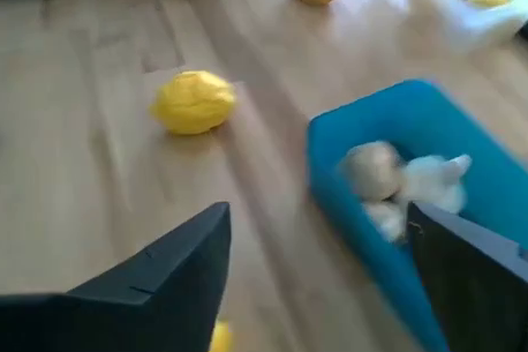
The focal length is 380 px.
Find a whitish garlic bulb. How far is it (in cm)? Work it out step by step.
Pixel: (369, 164)
Edges: (362, 146), (387, 197)
Size in pixels = √((387 - 362)² + (197 - 146)²) = 57 px
Actual size ≈ 4.1 cm
Distance from the camera = focal length · actual size / size in pixels = 380 · 4.1 / 57 = 27.3 cm
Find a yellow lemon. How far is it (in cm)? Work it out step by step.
Pixel: (195, 99)
Edges: (153, 103), (234, 103)
Size in pixels = 234 - 153 = 81 px
Actual size ≈ 6.7 cm
Distance from the camera = focal length · actual size / size in pixels = 380 · 6.7 / 81 = 31.4 cm
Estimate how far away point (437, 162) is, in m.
0.280
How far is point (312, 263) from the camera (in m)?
0.273
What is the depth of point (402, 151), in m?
0.342
